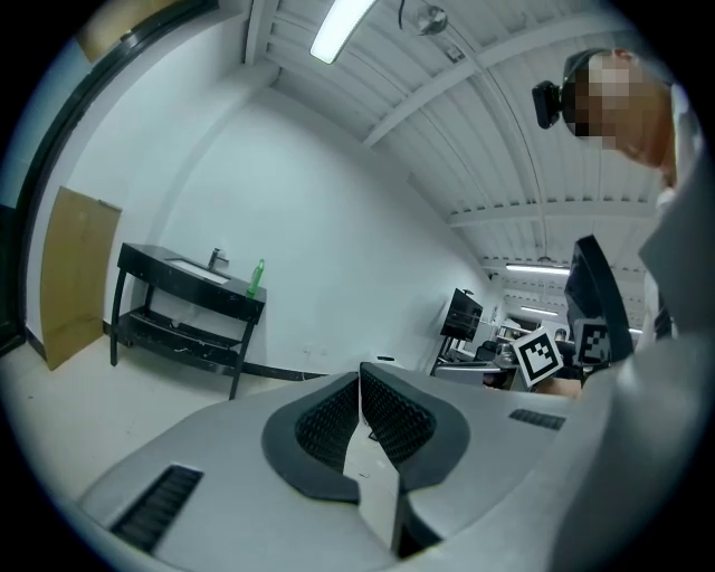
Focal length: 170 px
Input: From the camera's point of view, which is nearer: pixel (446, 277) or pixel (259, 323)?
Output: Pixel (259, 323).
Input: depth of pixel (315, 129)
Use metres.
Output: About 1.30 m.
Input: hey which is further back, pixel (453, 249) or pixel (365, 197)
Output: Pixel (453, 249).
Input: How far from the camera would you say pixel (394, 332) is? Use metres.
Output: About 2.11 m.
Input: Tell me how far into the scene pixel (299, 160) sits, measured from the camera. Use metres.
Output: About 1.30 m.
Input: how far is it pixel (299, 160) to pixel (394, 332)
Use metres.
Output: About 2.19 m.
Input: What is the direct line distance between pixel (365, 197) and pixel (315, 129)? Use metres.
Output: About 0.89 m.
